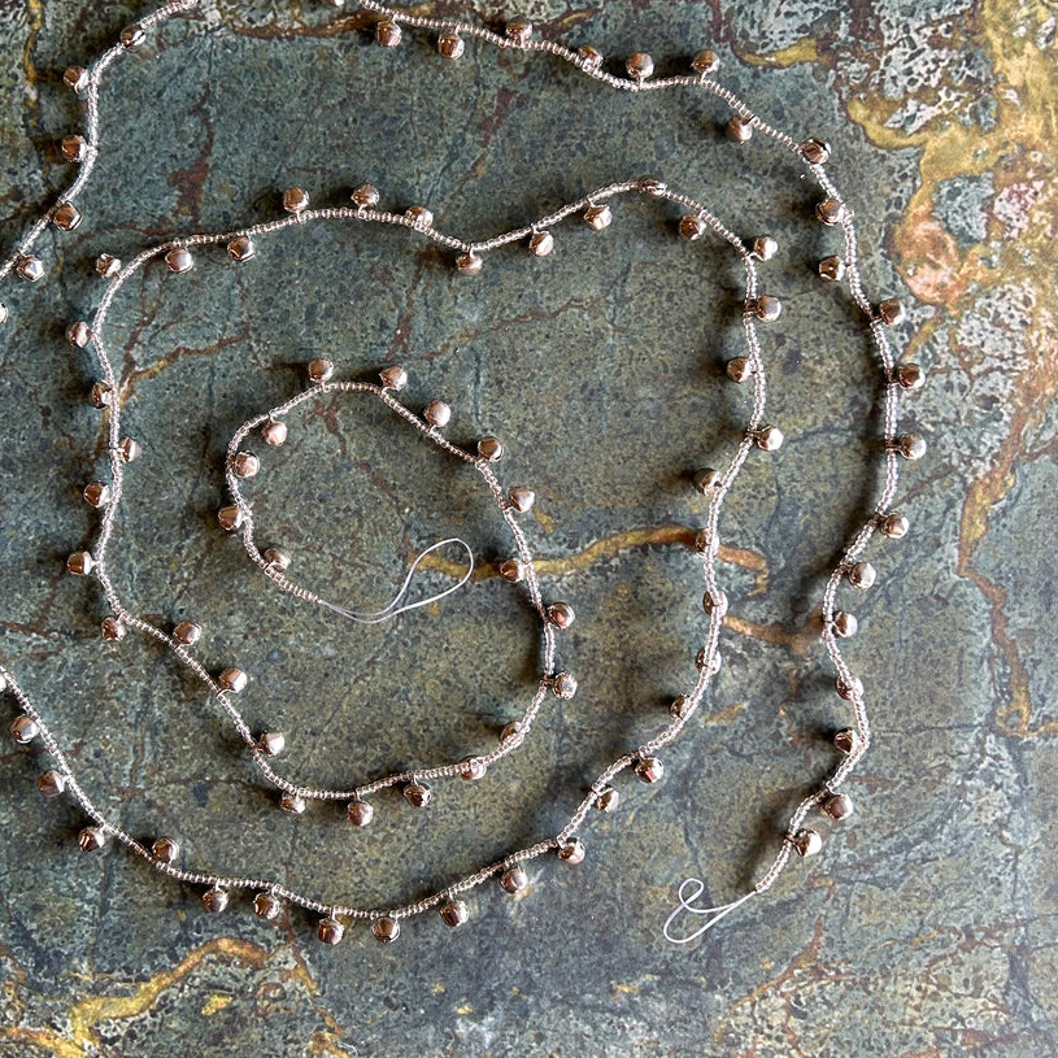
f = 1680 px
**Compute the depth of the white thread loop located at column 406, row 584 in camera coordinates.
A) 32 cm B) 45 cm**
B)

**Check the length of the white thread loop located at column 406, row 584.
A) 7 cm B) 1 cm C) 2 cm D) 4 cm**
D)

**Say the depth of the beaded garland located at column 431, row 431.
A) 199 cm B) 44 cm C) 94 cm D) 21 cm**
B)

